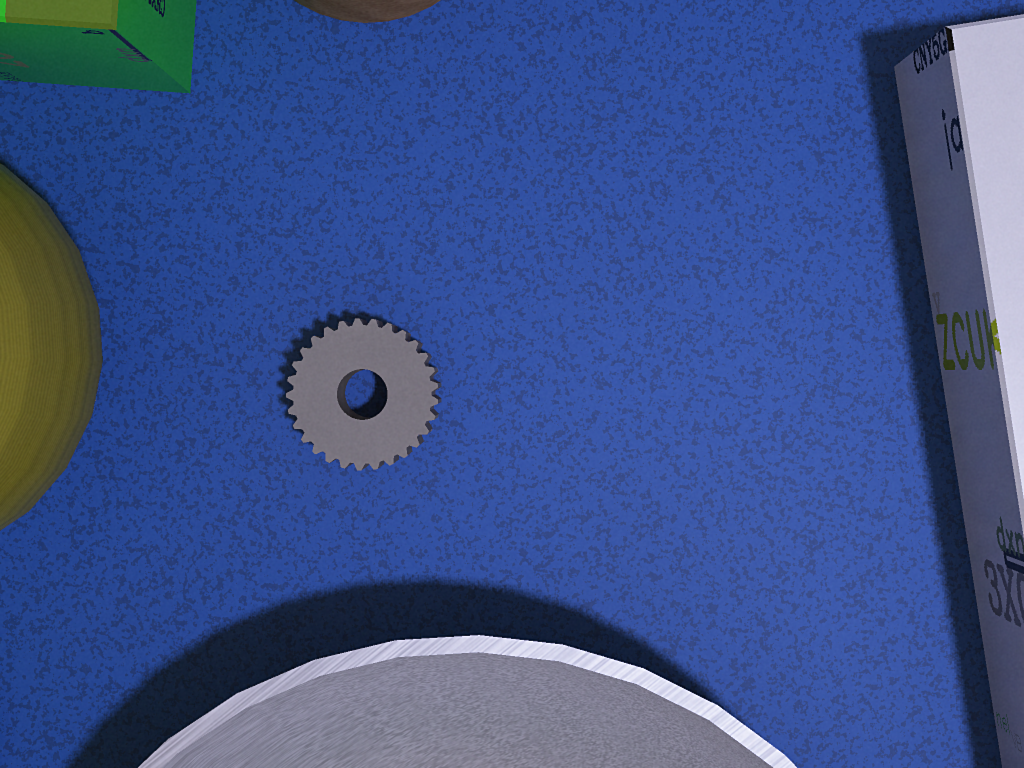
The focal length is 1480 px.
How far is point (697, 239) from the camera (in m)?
0.301
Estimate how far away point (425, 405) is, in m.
0.287
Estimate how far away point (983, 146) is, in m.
0.264
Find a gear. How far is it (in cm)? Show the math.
Position in the image: (333, 409)
Opposite edges: (312, 343), (416, 447)
Apparent span = sqrt((416 - 312)**2 + (447 - 343)**2) = 147 px
Actual span ~ 2.8 cm
Distance from the camera = focal length * actual span / apparent span = 1480 * 2.8 / 147 = 28.2 cm
